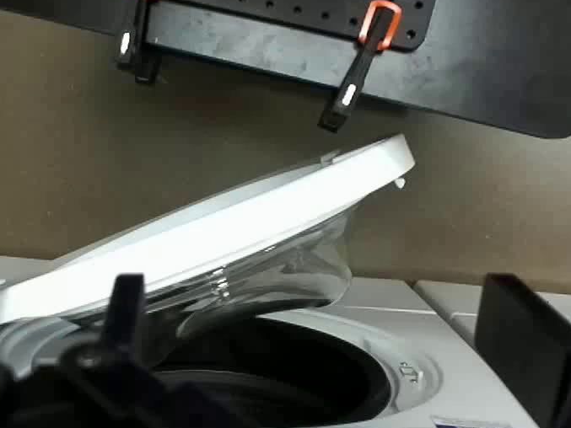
What's the distance from my viewpoint to pixel (291,238)? -> It's roughly 0.66 m from the lens.
From pixel (219,159), how far is pixel (32,243)? -> That's roughly 0.48 m.
Tell me how far into the scene pixel (371,266) sits, measured from the camera. -> Its depth is about 1.39 m.
How far away does pixel (270,414) sit from the point where this was shot? -> It's 0.87 m away.
How far do you reckon pixel (270,414) is from pixel (491,34)? -> About 0.56 m.
closer to camera: pixel (82,47) or pixel (491,34)? -> That would be pixel (491,34).
